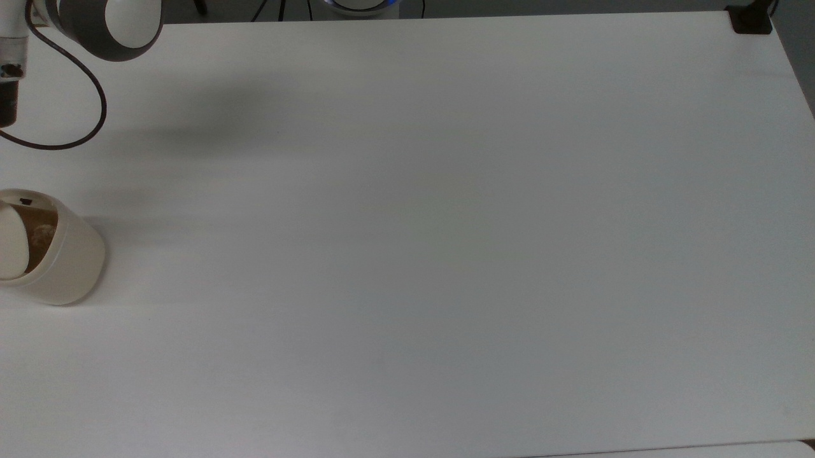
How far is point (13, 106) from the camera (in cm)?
62.9
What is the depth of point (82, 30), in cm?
57.8
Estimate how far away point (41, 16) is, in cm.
62.3
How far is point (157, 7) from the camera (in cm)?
61.3
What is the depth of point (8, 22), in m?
0.58
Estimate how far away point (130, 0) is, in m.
0.58
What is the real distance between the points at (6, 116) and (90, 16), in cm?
16.1
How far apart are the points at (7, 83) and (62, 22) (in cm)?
10.5
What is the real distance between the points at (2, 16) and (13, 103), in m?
0.10
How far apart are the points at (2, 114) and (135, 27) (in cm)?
17.9
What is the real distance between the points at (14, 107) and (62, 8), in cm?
13.8
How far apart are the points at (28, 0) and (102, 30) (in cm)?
10.1
